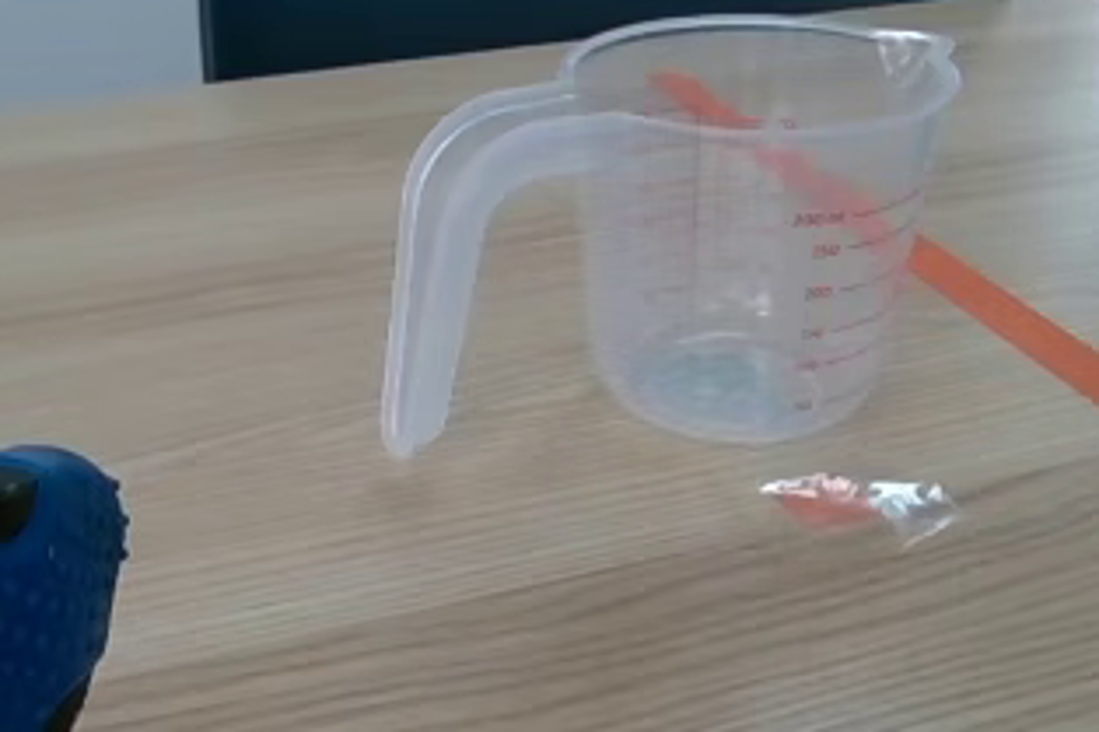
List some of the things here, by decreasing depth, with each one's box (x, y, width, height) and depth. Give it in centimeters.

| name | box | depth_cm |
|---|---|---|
| clear tape piece | [760, 473, 202, 73] | 32.5 |
| clear plastic measuring cup | [382, 18, 577, 437] | 29.9 |

